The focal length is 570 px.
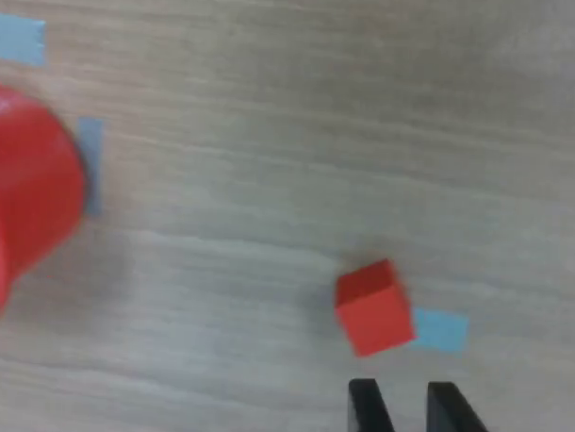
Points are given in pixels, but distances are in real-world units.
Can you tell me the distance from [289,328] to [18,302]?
129 millimetres

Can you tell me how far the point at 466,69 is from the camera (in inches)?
8.45

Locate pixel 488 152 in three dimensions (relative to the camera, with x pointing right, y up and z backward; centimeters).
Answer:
(7.8, 2.5, -22.4)

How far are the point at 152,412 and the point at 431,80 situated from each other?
20.5 centimetres

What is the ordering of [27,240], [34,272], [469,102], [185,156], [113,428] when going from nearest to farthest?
[27,240] → [469,102] → [185,156] → [34,272] → [113,428]

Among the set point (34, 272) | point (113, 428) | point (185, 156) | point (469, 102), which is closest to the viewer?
point (469, 102)

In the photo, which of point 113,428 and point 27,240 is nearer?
point 27,240

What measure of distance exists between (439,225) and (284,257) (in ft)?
0.219

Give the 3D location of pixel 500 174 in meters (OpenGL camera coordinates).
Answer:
(0.083, 0.016, -0.227)

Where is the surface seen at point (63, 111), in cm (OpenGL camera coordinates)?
(-9.2, 4.3, -23.9)

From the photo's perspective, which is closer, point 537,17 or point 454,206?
point 537,17

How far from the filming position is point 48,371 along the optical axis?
11.30 inches

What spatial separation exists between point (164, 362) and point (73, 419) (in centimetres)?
6.3

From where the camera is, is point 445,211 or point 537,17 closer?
point 537,17

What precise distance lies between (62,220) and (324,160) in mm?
106

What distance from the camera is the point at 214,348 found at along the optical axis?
271 millimetres

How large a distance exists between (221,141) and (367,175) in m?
0.061

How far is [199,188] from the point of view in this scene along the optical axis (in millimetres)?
243

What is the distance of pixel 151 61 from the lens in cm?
22.7

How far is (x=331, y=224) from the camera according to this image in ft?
0.796

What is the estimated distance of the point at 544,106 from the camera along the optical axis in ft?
0.709

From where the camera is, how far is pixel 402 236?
0.790 feet

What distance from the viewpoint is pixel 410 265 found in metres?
0.245
